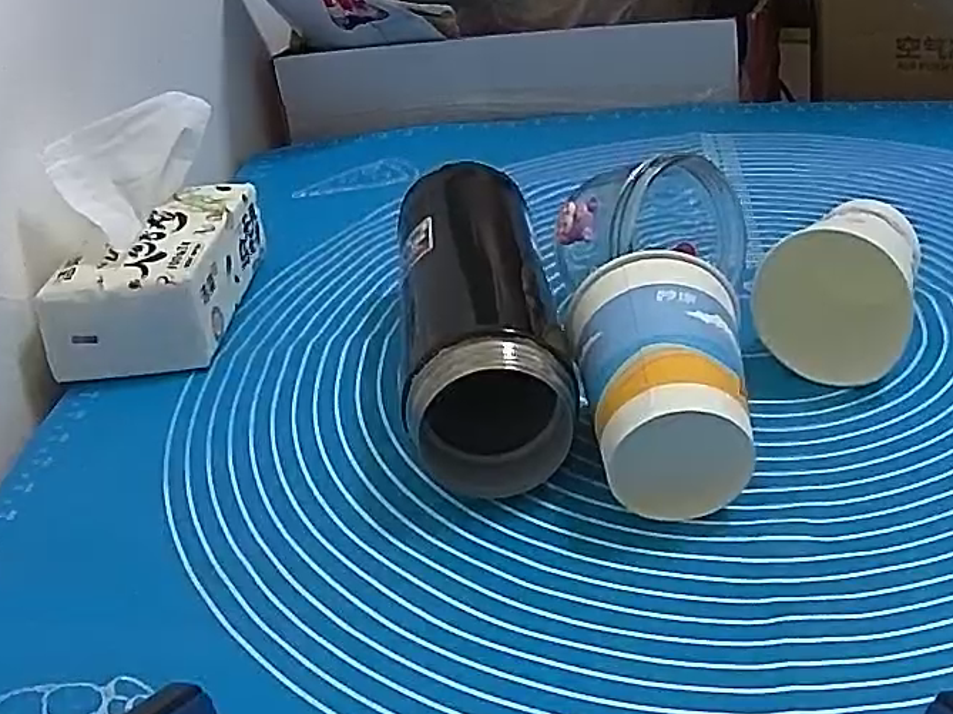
Judging by the image, how wide do you think the tall black cup @ (487, 358) is?
A. 4.3 inches
B. 2.4 inches
C. 0.7 inches
D. 1.3 inches
Answer: B. 2.4 inches
In the actual world, the tissue box @ (155, 307) is how far from the tall black cup @ (487, 358)?
A. 3.9 inches
B. 8.3 inches
C. 1.8 inches
D. 0.8 inches
Answer: B. 8.3 inches
Can you tell how far the tissue box @ (155, 307) is from the camera?
A. 10.4 inches
B. 5.7 inches
C. 19.1 inches
D. 3.1 inches
Answer: C. 19.1 inches
